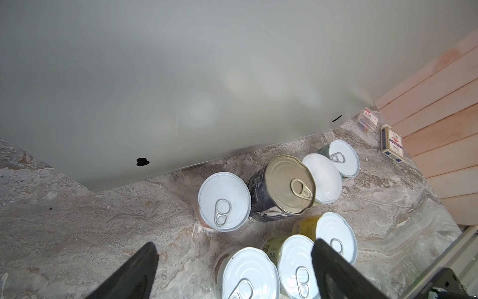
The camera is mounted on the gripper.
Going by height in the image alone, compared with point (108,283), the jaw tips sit higher.
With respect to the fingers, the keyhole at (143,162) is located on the left.
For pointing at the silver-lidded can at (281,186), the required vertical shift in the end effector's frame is down.
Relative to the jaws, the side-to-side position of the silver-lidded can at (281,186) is 62 mm to the right.
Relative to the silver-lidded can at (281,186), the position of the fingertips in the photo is lower.
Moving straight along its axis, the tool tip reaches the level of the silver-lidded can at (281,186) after 111 mm.
